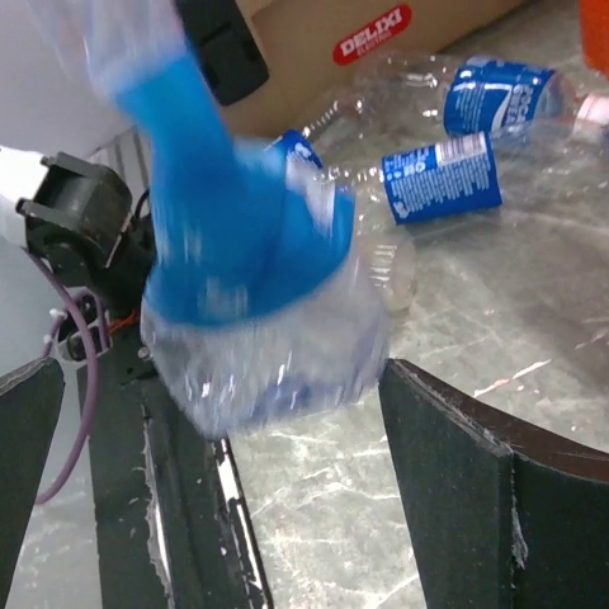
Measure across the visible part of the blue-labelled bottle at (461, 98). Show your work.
Actual span ≈ 20.8 cm
Edge pixels: (305, 112), (575, 88)
Span in pixels = √((575 − 305)² + (112 − 88)²) = 271 px
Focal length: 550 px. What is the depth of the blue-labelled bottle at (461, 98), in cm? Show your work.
Depth = focal length × actual span ÷ span in pixels = 550 × 20.8 ÷ 271 = 42.2 cm
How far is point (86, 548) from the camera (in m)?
0.412
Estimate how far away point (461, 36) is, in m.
0.527
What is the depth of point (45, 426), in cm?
13.8
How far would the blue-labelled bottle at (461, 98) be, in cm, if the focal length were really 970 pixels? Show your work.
Depth = focal length × actual span ÷ span in pixels = 970 × 20.8 ÷ 271 = 74.5 cm
